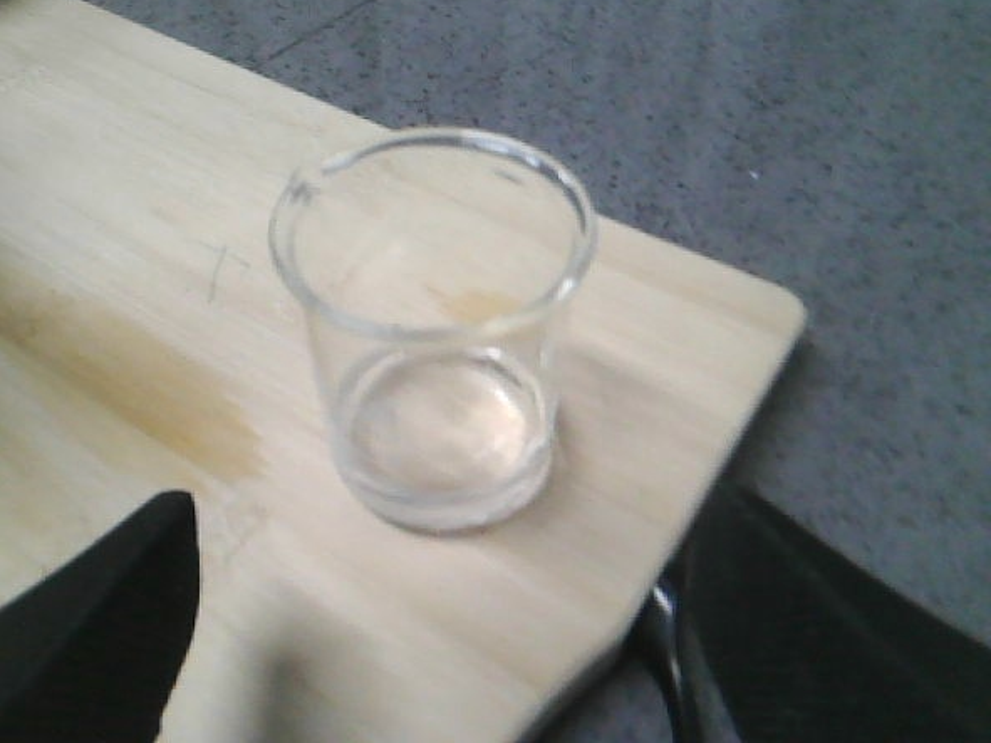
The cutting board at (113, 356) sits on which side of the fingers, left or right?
left

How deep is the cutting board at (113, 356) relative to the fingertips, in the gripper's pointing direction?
2.8 inches

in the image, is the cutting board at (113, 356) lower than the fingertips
no

